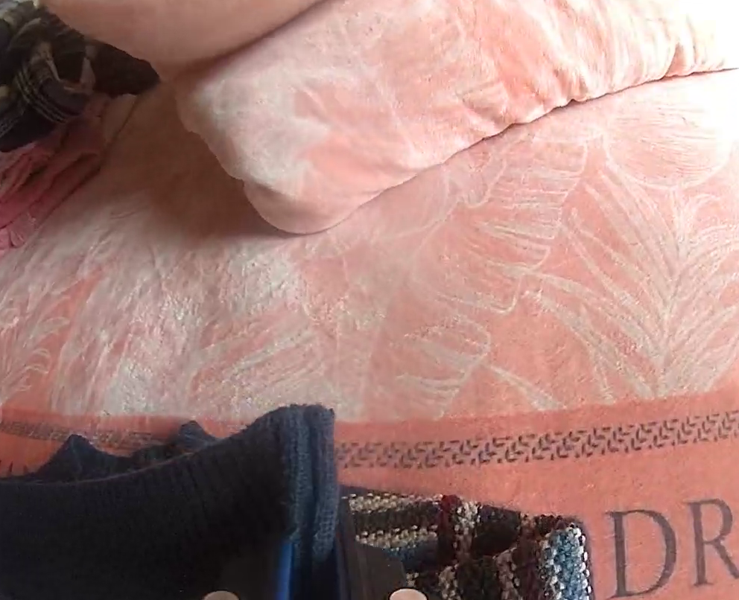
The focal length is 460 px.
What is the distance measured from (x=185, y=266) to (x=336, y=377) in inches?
7.28

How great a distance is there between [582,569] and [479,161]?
286mm

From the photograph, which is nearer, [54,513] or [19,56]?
[54,513]

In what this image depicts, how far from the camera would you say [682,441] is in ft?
0.590

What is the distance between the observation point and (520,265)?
269mm

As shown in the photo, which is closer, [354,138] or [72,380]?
[354,138]

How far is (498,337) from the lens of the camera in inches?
9.66

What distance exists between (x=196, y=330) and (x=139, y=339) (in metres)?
0.060

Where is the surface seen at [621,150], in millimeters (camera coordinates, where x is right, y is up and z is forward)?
(194, 124, 302)

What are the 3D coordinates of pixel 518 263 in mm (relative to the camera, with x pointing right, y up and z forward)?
(91, 25, 270)

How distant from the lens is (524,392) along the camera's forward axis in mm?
223

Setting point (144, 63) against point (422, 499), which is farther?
point (144, 63)

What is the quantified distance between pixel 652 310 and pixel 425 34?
209mm

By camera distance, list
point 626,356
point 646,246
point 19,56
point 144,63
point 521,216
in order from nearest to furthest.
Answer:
1. point 626,356
2. point 646,246
3. point 521,216
4. point 19,56
5. point 144,63

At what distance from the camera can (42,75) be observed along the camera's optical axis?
1.434ft

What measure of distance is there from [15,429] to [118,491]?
27.7 centimetres

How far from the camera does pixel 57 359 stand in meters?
0.358

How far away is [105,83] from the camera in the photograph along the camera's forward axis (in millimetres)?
668

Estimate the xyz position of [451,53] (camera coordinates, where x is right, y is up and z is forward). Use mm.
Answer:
(55, 159, 258)

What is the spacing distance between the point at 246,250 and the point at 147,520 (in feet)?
0.745

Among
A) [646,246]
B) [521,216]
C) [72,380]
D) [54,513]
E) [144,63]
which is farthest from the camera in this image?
[144,63]

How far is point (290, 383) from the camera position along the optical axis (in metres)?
0.265

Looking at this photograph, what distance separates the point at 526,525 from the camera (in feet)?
0.524
